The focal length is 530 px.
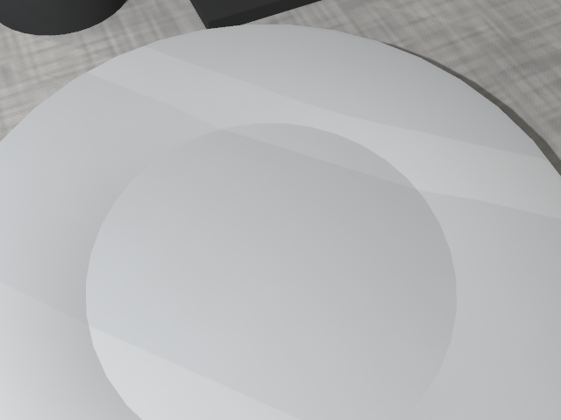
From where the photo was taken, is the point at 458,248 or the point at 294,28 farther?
the point at 294,28

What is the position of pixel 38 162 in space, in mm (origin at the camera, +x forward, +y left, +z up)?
(209, 96, 19)

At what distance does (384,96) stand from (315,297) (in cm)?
9.7

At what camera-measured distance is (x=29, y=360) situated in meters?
0.17

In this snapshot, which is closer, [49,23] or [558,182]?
[558,182]

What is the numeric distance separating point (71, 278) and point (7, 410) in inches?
1.88

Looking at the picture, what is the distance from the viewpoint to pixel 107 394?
0.17 meters

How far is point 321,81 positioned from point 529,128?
0.10 m

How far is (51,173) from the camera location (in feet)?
0.68

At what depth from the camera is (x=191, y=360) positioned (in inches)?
7.11

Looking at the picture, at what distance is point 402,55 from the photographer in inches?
9.49

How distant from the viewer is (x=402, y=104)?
23.1cm

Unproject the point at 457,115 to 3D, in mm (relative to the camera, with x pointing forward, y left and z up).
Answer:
(227, -76, 40)

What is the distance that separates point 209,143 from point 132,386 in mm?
102

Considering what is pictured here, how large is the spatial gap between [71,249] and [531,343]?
0.17 metres

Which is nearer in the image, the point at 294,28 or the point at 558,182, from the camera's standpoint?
the point at 558,182

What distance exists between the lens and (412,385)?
0.18 meters

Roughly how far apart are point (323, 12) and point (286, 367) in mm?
184

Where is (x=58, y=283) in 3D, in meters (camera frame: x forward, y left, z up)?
(0.190, 0.080, -0.027)

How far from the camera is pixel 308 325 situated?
18.8cm

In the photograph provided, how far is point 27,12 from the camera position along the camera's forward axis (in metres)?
0.25
